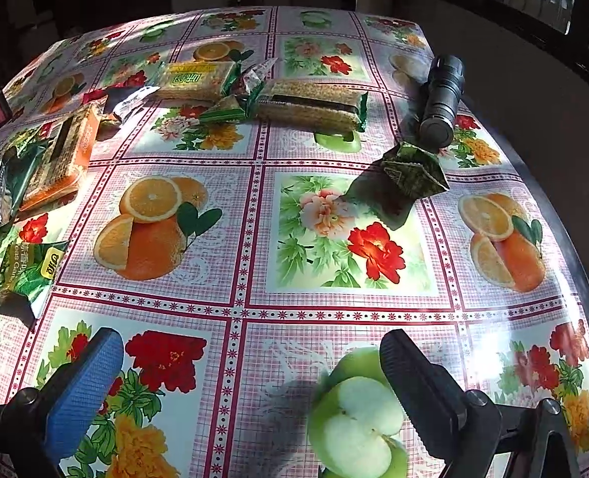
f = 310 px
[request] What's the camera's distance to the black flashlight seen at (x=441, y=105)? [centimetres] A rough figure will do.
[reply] 25 centimetres.
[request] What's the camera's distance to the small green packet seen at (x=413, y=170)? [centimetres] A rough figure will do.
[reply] 19 centimetres.
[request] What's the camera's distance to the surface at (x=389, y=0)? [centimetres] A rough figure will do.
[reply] 142 centimetres.
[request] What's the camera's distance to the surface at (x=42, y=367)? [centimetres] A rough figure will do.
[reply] 12 centimetres.
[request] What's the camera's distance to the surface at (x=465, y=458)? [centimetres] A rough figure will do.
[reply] 5 centimetres.
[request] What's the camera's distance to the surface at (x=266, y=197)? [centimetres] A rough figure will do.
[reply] 20 centimetres.
